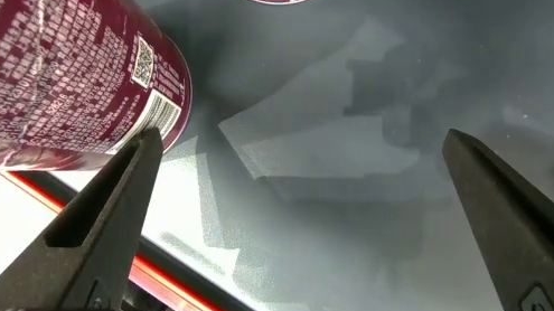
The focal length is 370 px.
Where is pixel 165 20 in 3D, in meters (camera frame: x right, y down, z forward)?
(-0.050, -0.060, 0.161)

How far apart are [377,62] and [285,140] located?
5.4 cm

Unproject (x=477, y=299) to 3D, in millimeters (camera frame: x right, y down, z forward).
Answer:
(84, 61, 154)

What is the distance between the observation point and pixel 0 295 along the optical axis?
65 mm

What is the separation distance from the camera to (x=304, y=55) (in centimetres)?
16.1

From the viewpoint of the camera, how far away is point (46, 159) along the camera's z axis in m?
0.099

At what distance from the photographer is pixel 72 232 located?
8.1 cm

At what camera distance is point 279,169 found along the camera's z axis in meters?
0.157

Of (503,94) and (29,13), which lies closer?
(29,13)

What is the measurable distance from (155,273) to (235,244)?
0.121 feet

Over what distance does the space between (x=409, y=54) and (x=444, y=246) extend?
0.279 feet

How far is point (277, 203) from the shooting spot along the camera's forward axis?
0.155 metres

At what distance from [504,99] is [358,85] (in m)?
0.065

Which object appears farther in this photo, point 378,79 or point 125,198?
point 378,79

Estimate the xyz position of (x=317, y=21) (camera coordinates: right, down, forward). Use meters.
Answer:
(0.018, -0.059, 0.162)

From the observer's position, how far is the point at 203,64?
0.523 feet

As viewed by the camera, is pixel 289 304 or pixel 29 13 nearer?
pixel 29 13

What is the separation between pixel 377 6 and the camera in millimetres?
163

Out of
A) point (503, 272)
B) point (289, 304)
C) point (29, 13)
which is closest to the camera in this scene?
point (29, 13)

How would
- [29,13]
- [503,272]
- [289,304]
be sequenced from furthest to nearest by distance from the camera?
1. [289,304]
2. [503,272]
3. [29,13]

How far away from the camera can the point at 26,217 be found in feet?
0.549

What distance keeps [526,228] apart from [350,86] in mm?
94
